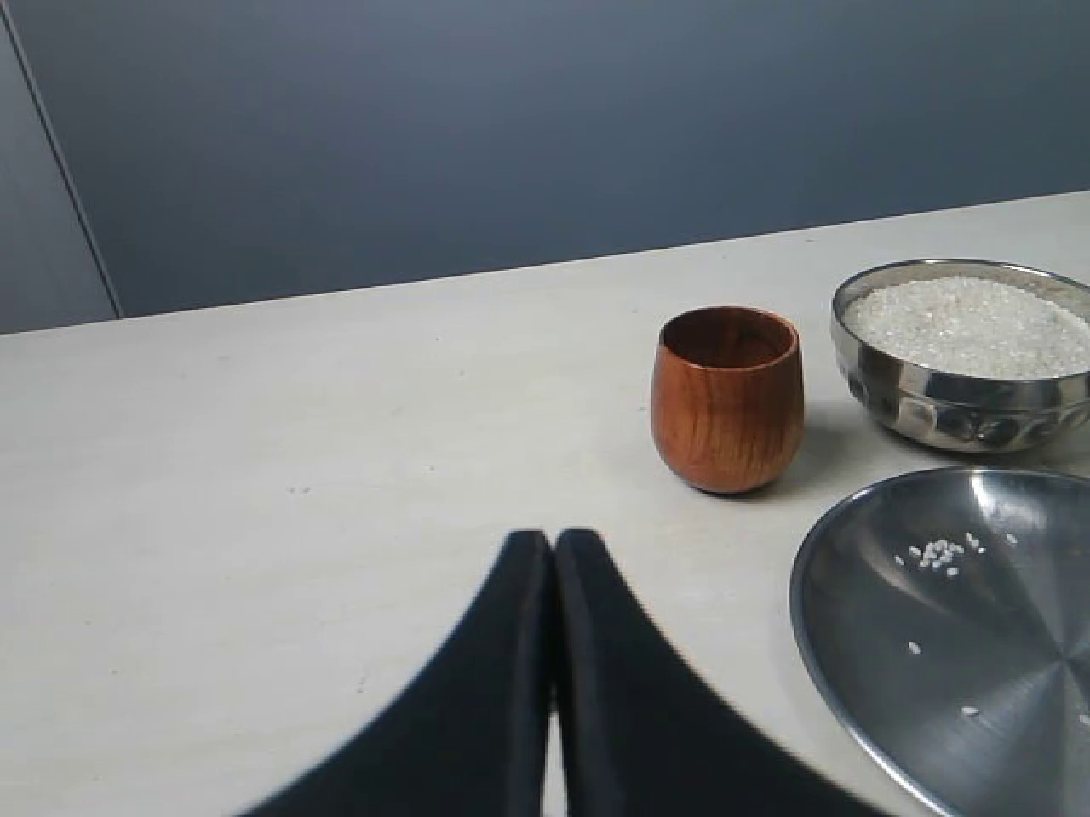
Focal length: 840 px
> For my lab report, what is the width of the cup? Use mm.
70 millimetres
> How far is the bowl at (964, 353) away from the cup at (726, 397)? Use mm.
125 millimetres
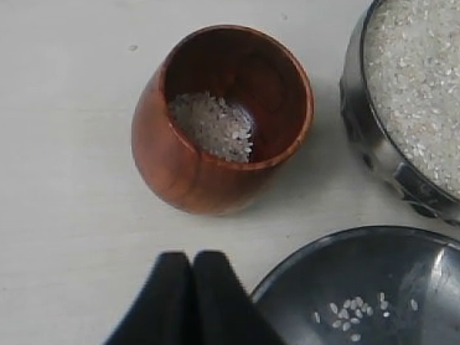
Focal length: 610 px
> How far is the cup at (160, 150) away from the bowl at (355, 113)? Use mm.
101 millimetres
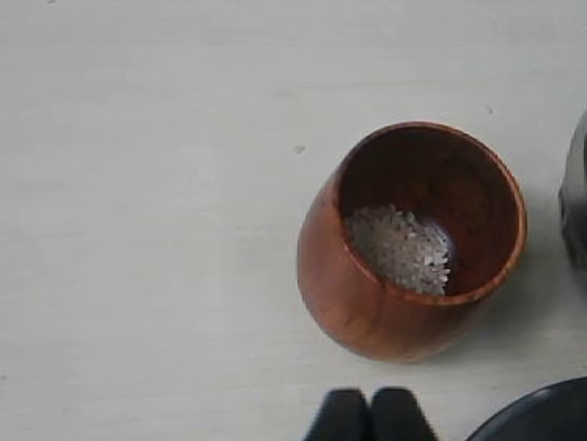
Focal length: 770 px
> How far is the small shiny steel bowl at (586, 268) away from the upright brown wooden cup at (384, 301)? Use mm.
96 millimetres
